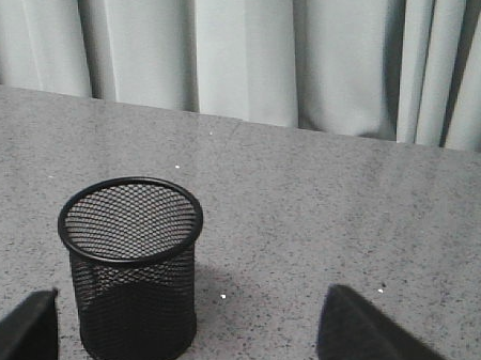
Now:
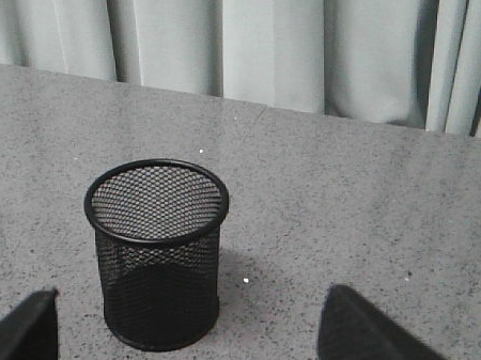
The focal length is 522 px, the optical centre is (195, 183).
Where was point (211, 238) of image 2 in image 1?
[186, 255]
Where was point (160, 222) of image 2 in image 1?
[136, 240]
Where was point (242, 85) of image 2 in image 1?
[216, 100]
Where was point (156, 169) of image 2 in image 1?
[130, 187]
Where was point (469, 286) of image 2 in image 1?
[441, 296]
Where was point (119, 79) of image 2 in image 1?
[94, 95]
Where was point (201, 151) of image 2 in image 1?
[177, 166]
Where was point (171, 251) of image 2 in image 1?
[147, 269]
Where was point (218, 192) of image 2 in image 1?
[192, 209]
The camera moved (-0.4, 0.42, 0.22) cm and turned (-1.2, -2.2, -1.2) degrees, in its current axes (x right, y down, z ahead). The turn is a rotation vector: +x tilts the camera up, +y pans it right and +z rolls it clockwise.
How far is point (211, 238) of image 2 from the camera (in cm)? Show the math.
In image 1: (186, 255)
Lens distortion: small
Corrected for the turn = (186, 255) rotated by (1.2, 2.2, 1.2) degrees = (205, 244)
Parallax in x = 205 - 211 = -6 px, too small to triangulate
Depth ≈ 31.0 cm
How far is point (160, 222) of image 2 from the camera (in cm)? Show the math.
In image 1: (136, 240)
Lens distortion: small
Corrected for the turn = (136, 240) rotated by (1.2, 2.2, 1.2) degrees = (155, 228)
Parallax in y = 228 - 222 = 6 px, too small to triangulate
Depth ≈ 38.1 cm
